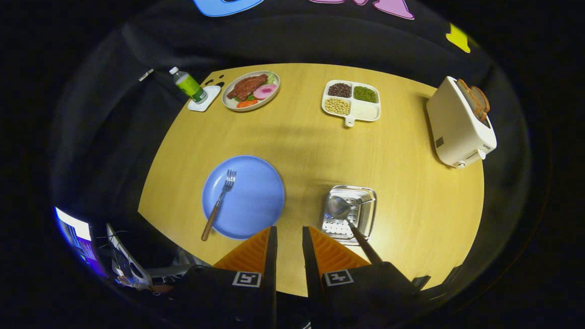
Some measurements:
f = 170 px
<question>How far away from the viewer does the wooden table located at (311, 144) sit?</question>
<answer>The wooden table located at (311, 144) is at a depth of 38.4 cm.</answer>
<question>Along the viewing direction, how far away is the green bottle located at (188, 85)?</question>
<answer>Measured from the camera, the green bottle located at (188, 85) is 44.4 cm away.</answer>
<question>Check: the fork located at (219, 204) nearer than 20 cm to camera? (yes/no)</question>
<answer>no</answer>
